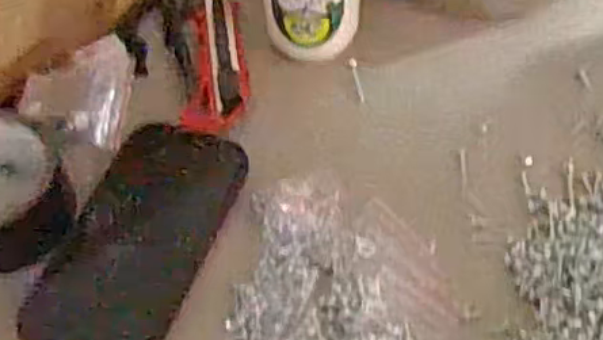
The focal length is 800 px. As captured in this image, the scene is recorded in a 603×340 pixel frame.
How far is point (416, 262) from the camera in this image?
0.463 m

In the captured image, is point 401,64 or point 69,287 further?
point 401,64

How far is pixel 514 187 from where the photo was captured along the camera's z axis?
498 millimetres

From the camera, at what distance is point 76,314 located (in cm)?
45.7

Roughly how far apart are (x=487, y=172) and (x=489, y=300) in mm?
92

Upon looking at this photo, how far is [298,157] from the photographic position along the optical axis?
1.675 feet

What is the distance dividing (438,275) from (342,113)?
135 mm

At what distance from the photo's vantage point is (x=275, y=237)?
47.5 cm

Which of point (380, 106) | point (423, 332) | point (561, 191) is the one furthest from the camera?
point (380, 106)

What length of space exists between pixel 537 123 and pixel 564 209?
0.072 metres

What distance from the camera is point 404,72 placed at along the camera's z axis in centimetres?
57.3

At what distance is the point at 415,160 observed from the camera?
51.2 centimetres

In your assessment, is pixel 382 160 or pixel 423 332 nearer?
pixel 423 332

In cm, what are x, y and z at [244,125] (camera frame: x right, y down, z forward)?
(-3.8, -3.0, 53.2)

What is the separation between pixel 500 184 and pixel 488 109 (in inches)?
2.65

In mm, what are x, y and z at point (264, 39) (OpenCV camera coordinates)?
(-26, -94, 578)

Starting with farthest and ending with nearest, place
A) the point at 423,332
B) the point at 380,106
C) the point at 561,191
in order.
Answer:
the point at 380,106
the point at 561,191
the point at 423,332

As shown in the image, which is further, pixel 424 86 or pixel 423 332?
pixel 424 86

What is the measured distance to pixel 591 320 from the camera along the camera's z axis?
1.376 feet

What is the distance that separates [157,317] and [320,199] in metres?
0.118

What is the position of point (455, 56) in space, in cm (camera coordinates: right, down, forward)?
(11.4, -8.4, 59.2)

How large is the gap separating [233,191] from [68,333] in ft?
0.423

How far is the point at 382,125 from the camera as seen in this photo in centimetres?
53.0
